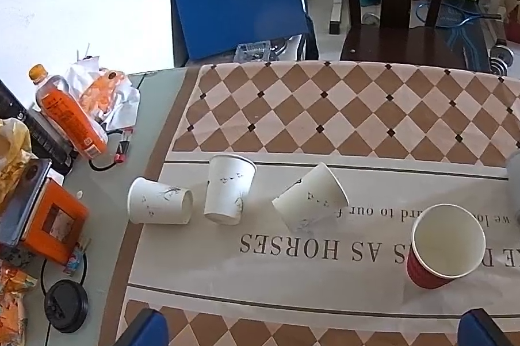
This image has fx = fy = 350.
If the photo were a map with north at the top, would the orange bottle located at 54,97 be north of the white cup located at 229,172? yes
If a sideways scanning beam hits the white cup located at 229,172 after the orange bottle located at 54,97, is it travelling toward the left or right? right
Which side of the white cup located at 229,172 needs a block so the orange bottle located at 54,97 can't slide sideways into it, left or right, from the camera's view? left
